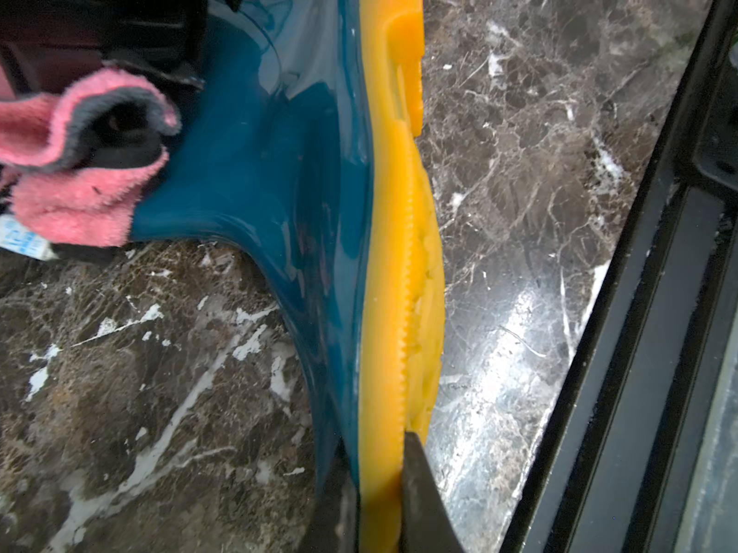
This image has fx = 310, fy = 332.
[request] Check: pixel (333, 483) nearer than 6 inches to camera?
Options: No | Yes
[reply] Yes
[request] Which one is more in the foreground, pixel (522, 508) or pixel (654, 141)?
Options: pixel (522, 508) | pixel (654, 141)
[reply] pixel (522, 508)
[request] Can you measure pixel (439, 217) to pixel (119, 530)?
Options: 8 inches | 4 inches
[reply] 8 inches
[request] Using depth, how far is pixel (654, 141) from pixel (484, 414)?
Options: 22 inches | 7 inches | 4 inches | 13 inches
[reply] 7 inches
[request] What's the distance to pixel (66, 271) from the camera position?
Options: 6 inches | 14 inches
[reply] 6 inches
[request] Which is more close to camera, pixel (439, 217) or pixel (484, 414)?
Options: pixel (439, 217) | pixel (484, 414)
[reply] pixel (484, 414)
